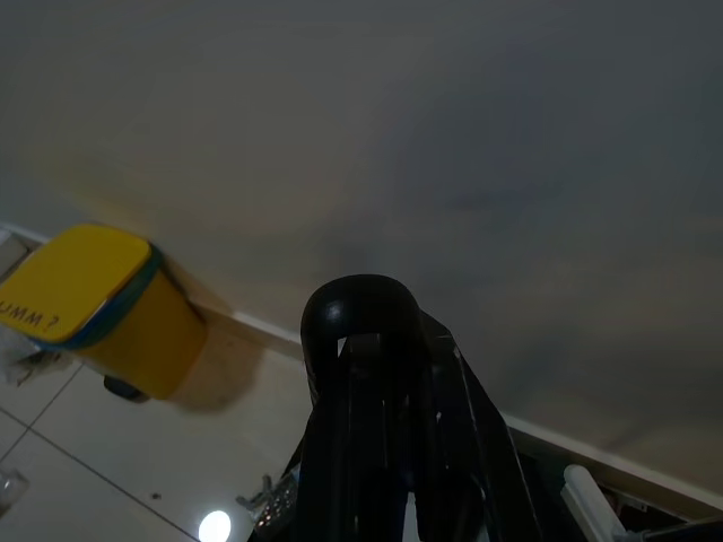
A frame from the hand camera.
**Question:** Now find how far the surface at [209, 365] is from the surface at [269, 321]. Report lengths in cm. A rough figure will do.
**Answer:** 19 centimetres.

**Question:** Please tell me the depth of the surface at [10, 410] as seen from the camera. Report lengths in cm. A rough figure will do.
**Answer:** 89 centimetres.

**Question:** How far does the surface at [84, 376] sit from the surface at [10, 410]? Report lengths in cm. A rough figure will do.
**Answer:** 14 centimetres.

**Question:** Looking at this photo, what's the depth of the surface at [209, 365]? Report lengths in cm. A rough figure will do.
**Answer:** 90 centimetres.

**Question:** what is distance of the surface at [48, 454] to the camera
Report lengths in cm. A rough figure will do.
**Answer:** 83 centimetres.

